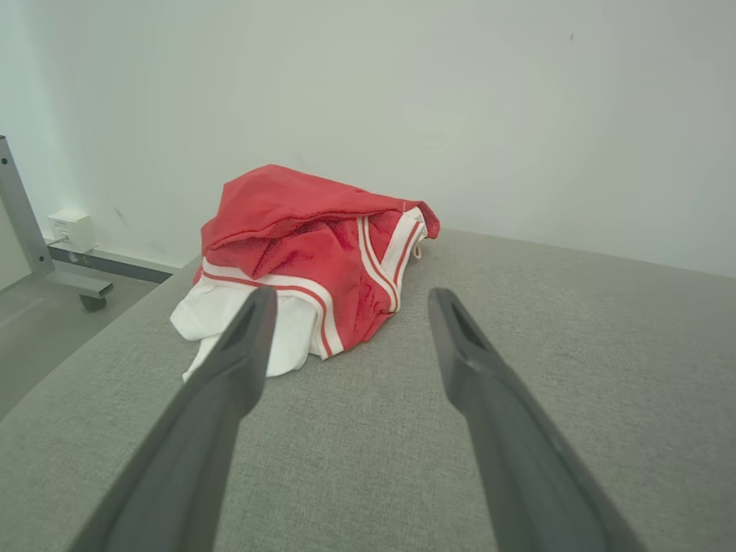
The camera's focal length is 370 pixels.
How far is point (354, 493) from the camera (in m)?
0.202
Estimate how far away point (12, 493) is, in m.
0.206
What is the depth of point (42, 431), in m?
0.238
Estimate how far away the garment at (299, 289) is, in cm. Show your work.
True size ≈ 15.4 cm
Endpoints: (201, 265), (393, 313)
Size in pixels = √((393 - 201)² + (313 - 265)²) = 198 px
Depth = focal length × true size / size in pixels = 370 × 15.4 / 198 = 28.8 cm
